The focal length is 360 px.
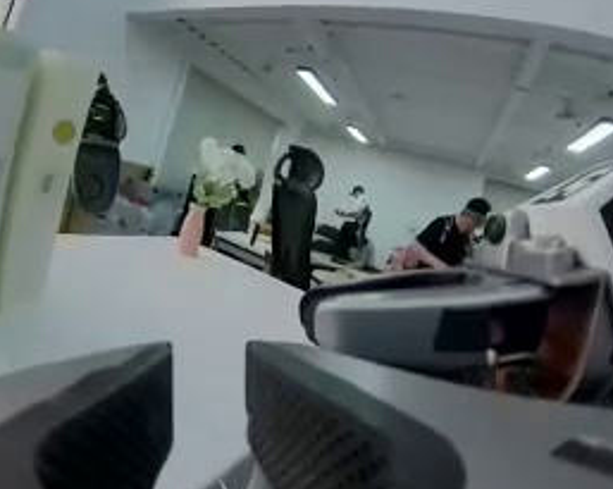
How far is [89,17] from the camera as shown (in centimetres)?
263.6

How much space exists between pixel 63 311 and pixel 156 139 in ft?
13.864

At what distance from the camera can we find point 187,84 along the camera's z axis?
13.880ft

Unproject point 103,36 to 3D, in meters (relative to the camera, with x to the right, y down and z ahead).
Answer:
(-2.019, -2.115, 2.868)

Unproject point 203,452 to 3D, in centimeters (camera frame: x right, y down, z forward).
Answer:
(-8.0, 18.6, 29.8)

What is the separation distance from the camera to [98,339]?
0.385 m

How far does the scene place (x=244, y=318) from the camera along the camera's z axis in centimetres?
63.0

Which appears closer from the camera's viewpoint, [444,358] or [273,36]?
[444,358]

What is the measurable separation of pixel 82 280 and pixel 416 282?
51.2cm

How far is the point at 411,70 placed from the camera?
3630mm

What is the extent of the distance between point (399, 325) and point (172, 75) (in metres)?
4.645

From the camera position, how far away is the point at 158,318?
504 mm

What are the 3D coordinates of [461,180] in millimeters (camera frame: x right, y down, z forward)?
(2754, -1042, 6334)

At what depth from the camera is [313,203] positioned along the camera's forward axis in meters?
1.279

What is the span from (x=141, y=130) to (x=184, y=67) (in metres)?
1.049

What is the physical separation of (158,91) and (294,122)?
2991 mm

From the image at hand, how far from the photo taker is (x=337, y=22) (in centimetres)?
298.9

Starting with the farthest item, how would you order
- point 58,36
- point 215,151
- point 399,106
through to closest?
1. point 399,106
2. point 58,36
3. point 215,151

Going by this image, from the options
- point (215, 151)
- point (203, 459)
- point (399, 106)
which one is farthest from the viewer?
point (399, 106)

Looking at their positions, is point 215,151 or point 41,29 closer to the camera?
point 215,151

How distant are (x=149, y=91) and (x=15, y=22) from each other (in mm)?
1779

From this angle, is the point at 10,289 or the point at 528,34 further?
the point at 528,34

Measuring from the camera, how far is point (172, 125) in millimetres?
4222
